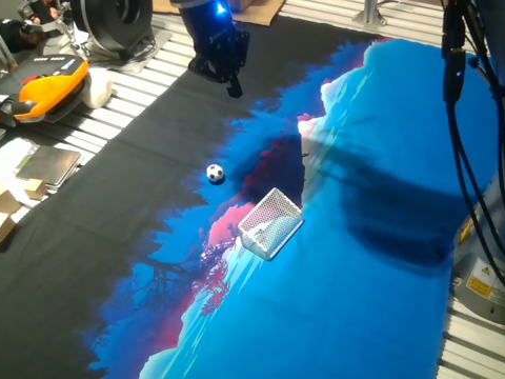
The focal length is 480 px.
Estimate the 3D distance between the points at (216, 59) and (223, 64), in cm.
1.4
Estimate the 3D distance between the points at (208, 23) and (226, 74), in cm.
9.5
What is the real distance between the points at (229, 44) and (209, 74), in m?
0.057
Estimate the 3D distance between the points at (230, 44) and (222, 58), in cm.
2.6
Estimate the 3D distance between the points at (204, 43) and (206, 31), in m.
0.024
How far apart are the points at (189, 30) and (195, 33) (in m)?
0.011
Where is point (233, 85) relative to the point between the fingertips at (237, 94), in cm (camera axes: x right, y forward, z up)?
-0.4, -2.7, 0.9
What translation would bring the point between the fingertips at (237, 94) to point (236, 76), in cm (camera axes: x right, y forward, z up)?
0.2, -2.8, 2.5
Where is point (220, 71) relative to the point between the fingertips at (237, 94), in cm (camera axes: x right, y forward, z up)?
-2.4, -3.3, 3.2
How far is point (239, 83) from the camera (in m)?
0.819
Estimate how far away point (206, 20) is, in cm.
71.2
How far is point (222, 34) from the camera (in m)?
0.762
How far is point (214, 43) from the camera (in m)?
0.754
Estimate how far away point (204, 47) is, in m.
0.743
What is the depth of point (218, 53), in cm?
75.8
